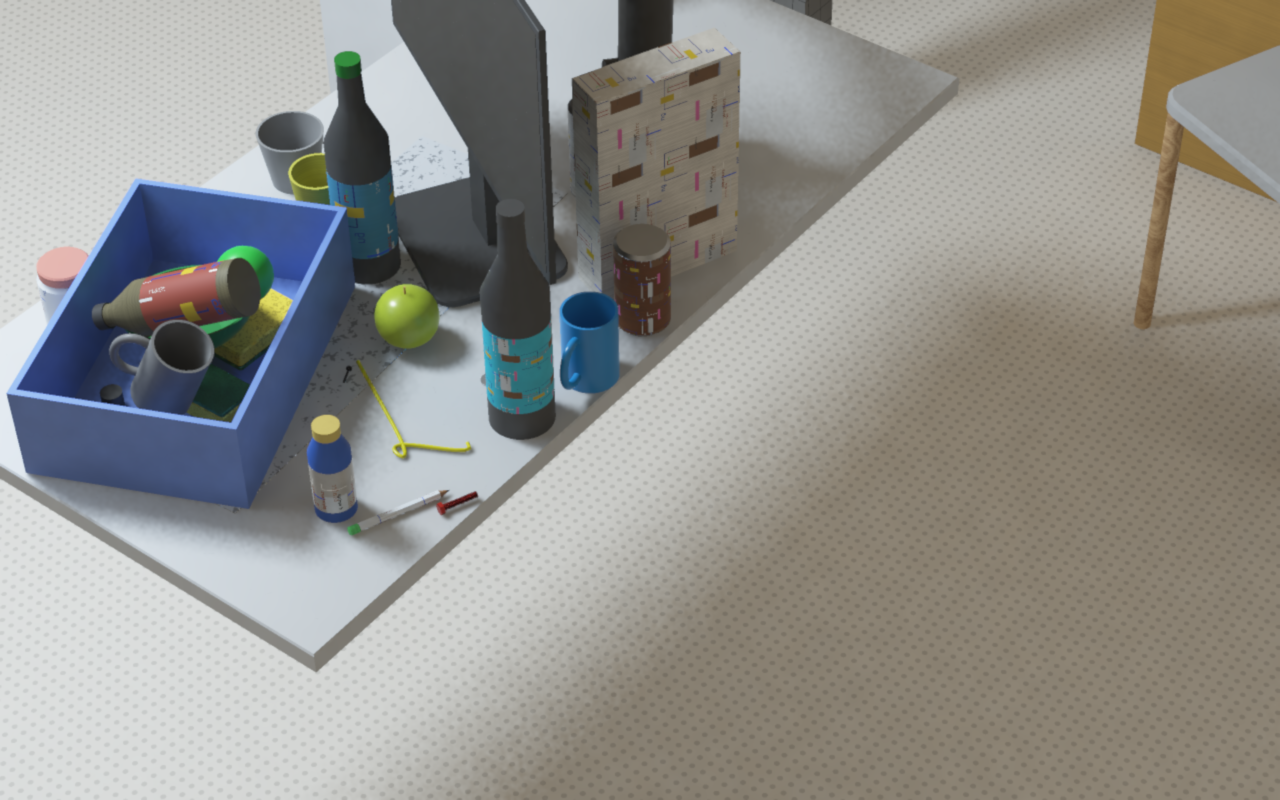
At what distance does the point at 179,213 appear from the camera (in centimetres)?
301.2

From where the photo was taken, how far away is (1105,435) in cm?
399.3

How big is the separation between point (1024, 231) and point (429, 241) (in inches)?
61.96

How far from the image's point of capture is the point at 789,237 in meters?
3.12

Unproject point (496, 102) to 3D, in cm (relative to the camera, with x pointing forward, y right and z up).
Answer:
(281.4, -15.8, 32.8)

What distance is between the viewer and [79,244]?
4.36 metres

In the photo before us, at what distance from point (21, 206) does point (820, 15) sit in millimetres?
1424

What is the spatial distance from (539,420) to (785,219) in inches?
18.80

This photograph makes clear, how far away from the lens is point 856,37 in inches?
134.00

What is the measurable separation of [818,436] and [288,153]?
3.905 feet

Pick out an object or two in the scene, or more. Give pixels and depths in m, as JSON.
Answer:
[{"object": "monitor", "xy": [498, 132], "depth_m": 2.841}, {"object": "bottle", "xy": [184, 298], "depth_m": 2.783}]

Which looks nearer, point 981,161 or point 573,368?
point 573,368

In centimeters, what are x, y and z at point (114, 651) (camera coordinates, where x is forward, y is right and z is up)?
(368.6, -76.0, -36.4)

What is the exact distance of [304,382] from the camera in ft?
9.50

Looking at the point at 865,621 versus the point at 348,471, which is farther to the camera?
the point at 865,621

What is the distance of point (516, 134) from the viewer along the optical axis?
2.77 metres

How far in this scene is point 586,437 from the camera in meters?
4.00

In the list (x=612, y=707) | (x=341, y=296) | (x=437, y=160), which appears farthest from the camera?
(x=612, y=707)
